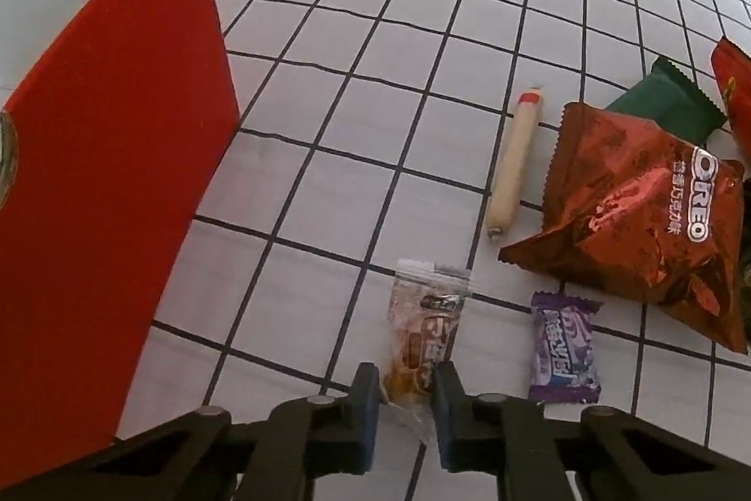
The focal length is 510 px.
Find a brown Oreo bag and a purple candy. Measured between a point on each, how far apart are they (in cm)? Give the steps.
Brown Oreo bag: at (639, 216), depth ≈ 16.2 cm
Purple candy: at (565, 348), depth ≈ 16.9 cm
Gap in the image plane ≈ 5.2 cm
Depth gap = 16.9 − 16.2 = 0.7 cm
Total distance = √(gap in the image plane² + depth gap²) = √(5.2² + 0.7²) = 5.2 cm
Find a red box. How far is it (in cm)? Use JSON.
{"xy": [71, 209], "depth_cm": 11.1}
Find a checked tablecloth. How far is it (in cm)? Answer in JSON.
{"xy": [342, 7], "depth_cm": 25.3}
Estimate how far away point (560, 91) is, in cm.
23.8
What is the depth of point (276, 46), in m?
0.236
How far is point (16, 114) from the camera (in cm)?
8.4
